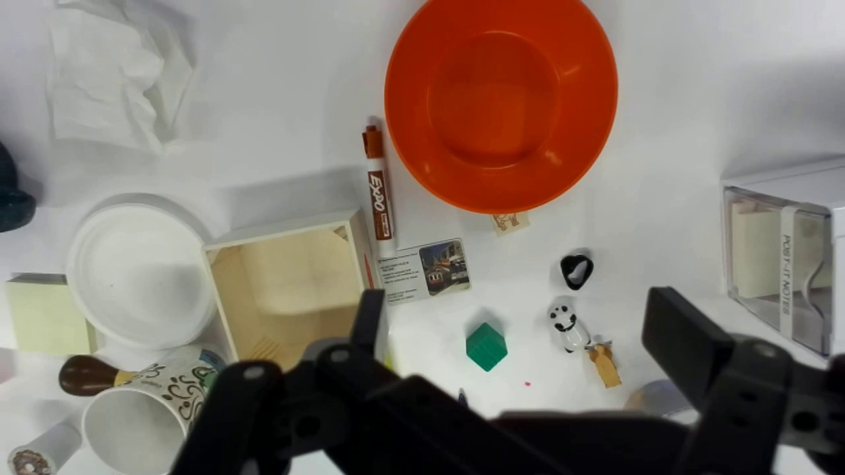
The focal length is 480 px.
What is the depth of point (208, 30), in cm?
42.7
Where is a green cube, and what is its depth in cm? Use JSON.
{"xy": [486, 346], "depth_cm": 47.3}
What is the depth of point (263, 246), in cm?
47.6
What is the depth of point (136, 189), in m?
0.473
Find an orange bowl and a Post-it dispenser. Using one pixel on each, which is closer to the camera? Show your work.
Orange bowl: at (502, 99), depth ≈ 42.7 cm
Post-it dispenser: at (779, 264), depth ≈ 34.8 cm
Compare the depths: 34.8 < 42.7
Closer: Post-it dispenser
